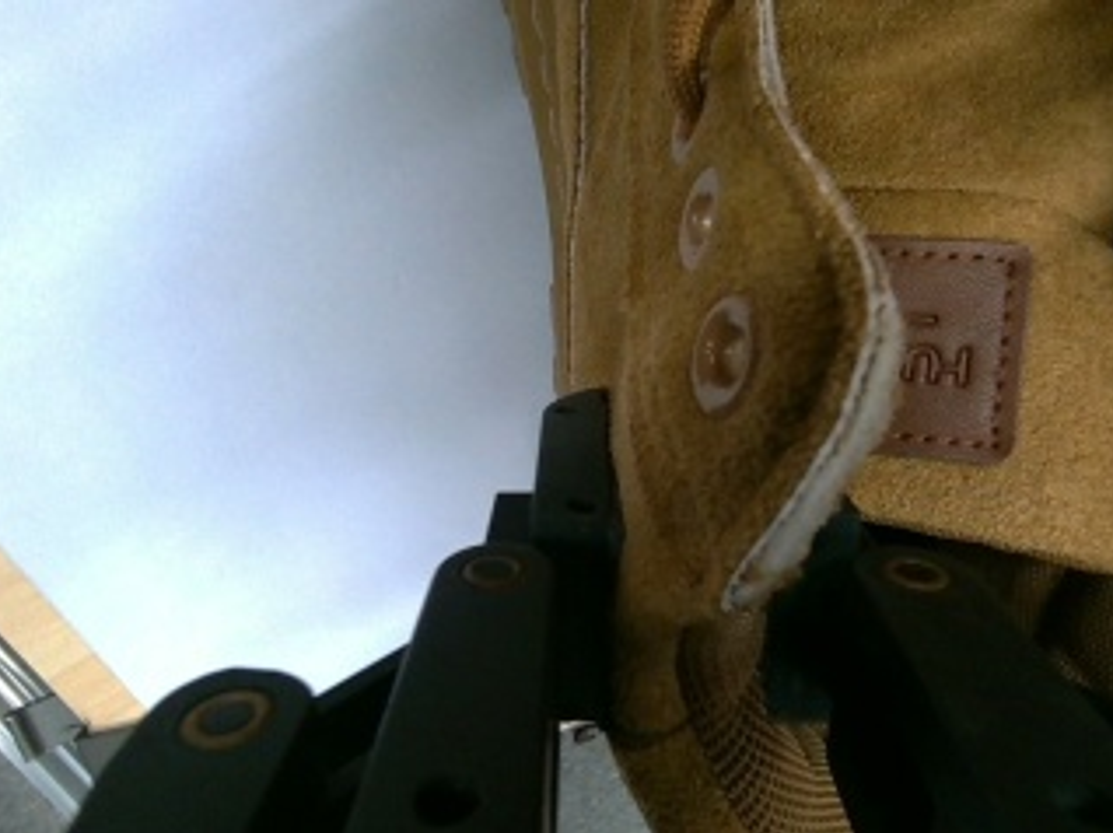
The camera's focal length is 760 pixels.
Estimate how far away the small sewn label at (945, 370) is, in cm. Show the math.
Real size: about 3.0 cm
Endpoints: (942, 458), (952, 238)
Size in the image = sqrt((952 - 942)^2 + (458 - 238)^2) = 220 px
Distance from the camera = focal length * real size / size in the image = 760 * 3.0 / 220 = 10.4 cm
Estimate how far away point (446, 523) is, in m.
0.221
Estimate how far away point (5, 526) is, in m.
0.211
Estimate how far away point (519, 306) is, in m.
0.203
